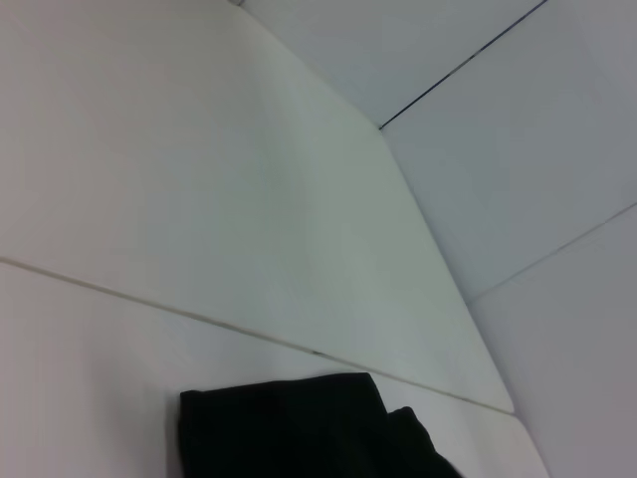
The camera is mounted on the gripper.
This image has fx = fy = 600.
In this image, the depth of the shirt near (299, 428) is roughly 16 in.
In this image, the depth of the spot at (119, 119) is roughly 18 in.
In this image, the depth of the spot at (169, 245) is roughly 17 in.
